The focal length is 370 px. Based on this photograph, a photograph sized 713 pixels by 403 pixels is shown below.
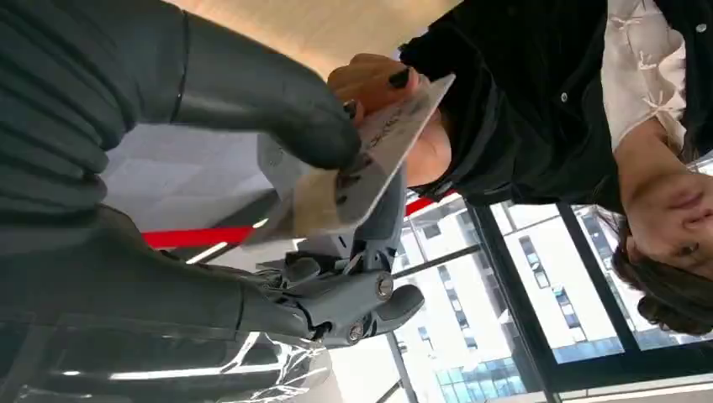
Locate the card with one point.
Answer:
(369,159)

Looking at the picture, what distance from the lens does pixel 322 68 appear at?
58.3 centimetres

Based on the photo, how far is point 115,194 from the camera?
241.2 cm

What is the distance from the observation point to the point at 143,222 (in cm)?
307.5

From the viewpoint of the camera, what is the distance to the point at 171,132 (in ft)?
6.533
